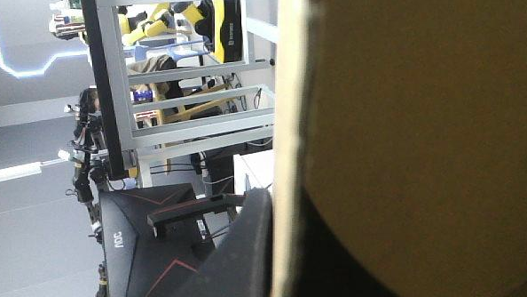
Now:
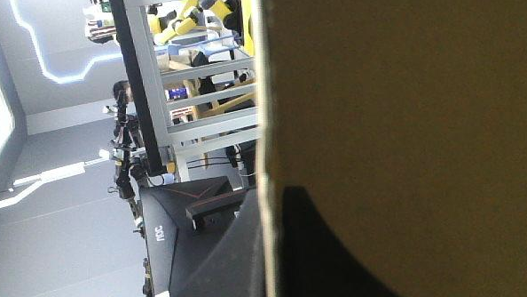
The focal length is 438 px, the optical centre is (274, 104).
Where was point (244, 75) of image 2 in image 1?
[212, 81]
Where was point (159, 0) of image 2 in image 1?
[131, 2]
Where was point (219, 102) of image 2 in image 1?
[185, 107]
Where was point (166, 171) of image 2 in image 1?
[128, 175]
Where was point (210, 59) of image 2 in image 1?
[179, 63]
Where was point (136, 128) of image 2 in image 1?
[97, 129]
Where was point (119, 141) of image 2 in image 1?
[80, 142]
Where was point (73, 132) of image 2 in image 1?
[29, 130]
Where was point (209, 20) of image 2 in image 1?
[180, 23]
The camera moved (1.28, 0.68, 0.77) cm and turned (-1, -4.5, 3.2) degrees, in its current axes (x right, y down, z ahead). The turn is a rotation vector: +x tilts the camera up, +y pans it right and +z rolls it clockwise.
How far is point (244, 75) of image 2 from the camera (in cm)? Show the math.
In image 1: (212, 81)
Lens distortion: small
Without the rotation = (212, 81) rotated by (1, 4.5, -3.2) degrees = (245, 76)
Shift in x = 245 - 244 = 1 px, too small to triangulate
Estimated depth ≈ 315.9 cm
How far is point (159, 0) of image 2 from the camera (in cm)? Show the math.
In image 1: (131, 2)
Lens distortion: small
Without the rotation = (131, 2) rotated by (1, 4.5, -3.2) degrees = (162, 3)
Shift in x = 162 - 159 = 3 px, too small to triangulate
Estimated depth ≈ 154.8 cm
